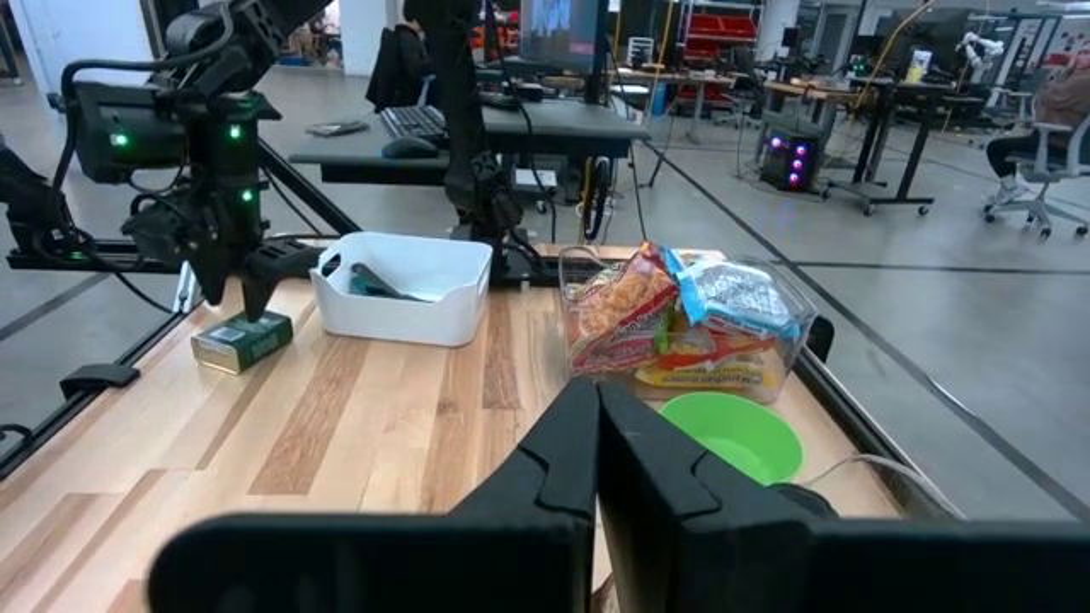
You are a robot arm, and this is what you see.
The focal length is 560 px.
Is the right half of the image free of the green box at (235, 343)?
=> yes
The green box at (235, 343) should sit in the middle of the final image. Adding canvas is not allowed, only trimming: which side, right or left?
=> right
